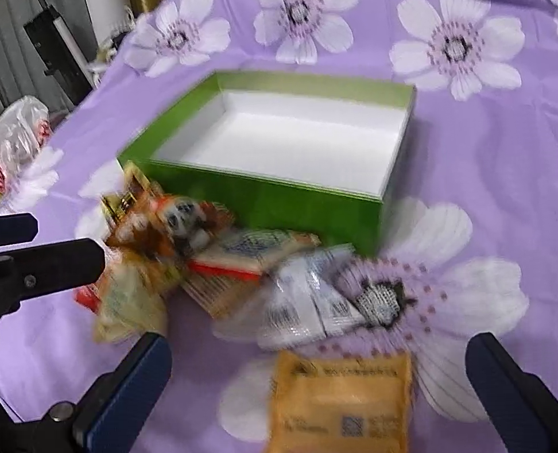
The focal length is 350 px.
the depth at the box at pixel (264,200)? roughly 0.283 metres
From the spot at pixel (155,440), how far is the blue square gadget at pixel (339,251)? I can't see the blue square gadget here.
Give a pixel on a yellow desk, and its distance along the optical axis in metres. I don't see a yellow desk.
What is the distance between the camera and the orange packet at pixel (341,412)? roughly 0.179 metres
Has the spot at pixel (130,174) got more than 0.14 metres of space between it and the camera? Yes or no? yes
